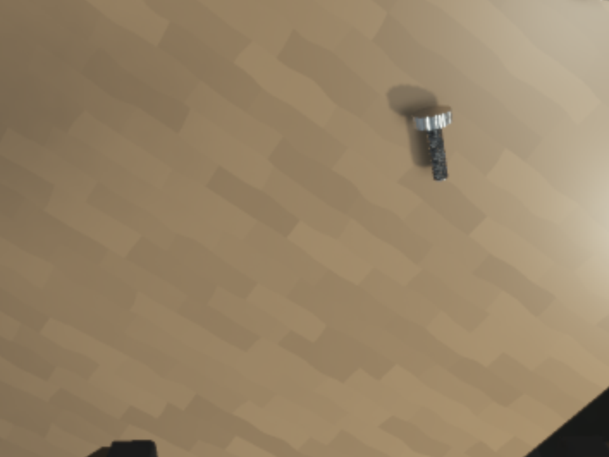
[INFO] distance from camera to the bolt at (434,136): 30.9cm
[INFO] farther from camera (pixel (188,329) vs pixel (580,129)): Pixel (188,329)
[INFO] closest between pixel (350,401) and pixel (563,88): Pixel (563,88)
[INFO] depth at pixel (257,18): 29.8cm
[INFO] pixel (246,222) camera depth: 34.1cm
